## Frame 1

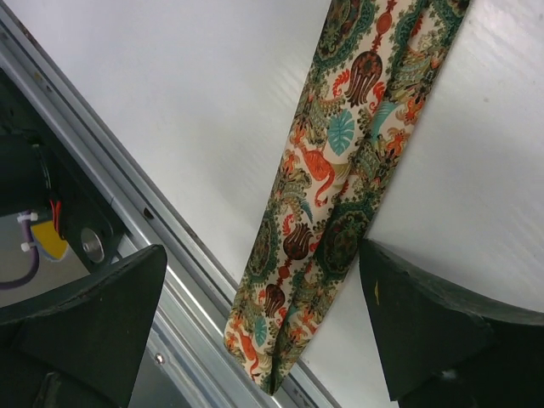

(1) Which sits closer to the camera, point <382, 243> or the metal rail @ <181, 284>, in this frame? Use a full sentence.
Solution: Between the metal rail @ <181, 284> and point <382, 243>, the nearer to the camera turns out to be point <382, 243>.
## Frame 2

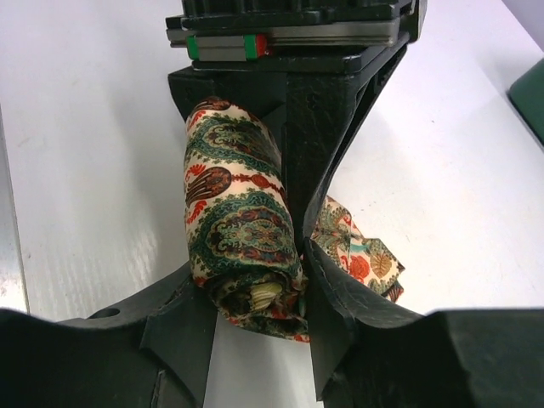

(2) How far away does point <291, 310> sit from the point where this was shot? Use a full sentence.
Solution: The distance between the lens and point <291, 310> is 4.7 in.
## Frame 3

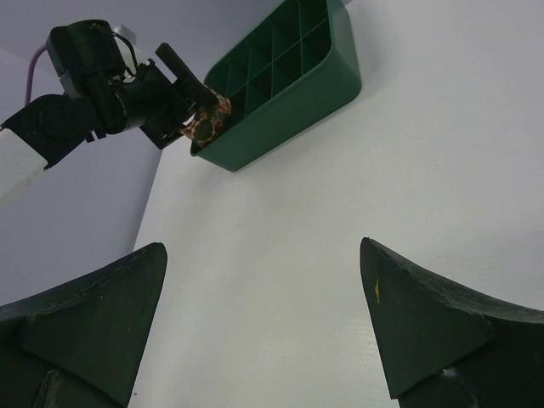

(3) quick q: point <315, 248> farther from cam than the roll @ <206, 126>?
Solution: No.
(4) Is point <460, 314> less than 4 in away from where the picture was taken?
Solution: Yes.
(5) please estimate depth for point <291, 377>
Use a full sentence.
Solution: The camera sees point <291, 377> at a depth of 14.3 in.
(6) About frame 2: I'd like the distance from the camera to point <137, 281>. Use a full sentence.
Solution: The distance between the camera and point <137, 281> comes out to 5.9 in.
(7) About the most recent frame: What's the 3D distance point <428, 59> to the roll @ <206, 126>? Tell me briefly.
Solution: Straight-line distance, point <428, 59> to the roll @ <206, 126>: 12.8 in.
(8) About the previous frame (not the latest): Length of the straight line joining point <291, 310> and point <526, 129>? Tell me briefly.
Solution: Straight-line distance, point <291, 310> to point <526, 129>: 15.2 in.
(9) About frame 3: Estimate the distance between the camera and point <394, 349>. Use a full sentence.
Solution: The distance between the camera and point <394, 349> comes out to 4.3 in.
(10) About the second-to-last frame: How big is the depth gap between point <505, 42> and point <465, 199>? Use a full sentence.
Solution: The range offset of point <505, 42> beyond point <465, 199> is 7.7 in.
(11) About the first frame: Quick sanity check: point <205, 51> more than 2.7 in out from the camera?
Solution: Yes.
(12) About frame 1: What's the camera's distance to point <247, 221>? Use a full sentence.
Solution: From the lens, point <247, 221> is about 7.1 in away.
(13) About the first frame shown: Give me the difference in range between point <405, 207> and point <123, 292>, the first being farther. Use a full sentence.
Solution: With point <123, 292> set to zero depth, point <405, 207> sits at 1.0 in.
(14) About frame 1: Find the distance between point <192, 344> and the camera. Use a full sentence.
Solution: Point <192, 344> is at a depth of 9.7 in.
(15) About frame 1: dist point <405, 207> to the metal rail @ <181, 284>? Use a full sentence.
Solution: The distance from point <405, 207> to the metal rail @ <181, 284> is 6.3 in.
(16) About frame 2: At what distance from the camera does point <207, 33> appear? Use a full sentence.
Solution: Looking through the camera, point <207, 33> is about 4.4 in away.
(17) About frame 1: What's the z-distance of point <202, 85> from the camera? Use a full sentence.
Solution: The depth of point <202, 85> is 6.8 in.
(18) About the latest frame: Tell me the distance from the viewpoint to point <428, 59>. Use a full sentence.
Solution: Relative to the camera, point <428, 59> sits at a depth of 16.0 in.
